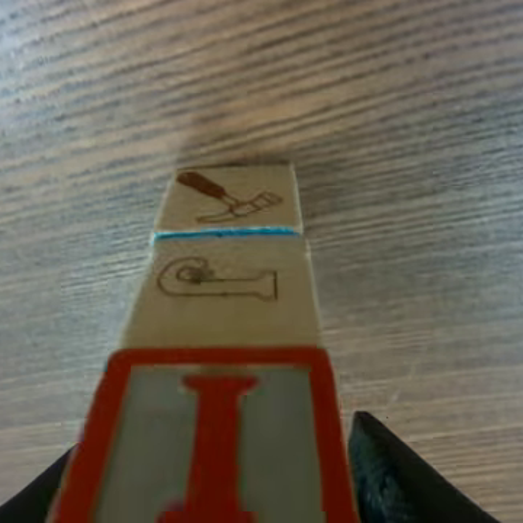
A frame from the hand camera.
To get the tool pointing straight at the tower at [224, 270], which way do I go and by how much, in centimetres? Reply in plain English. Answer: 0.3 centimetres left and 3.5 centimetres up to line up with the tower at [224, 270].
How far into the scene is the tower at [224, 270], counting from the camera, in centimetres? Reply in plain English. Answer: I'd say 8.2 centimetres.
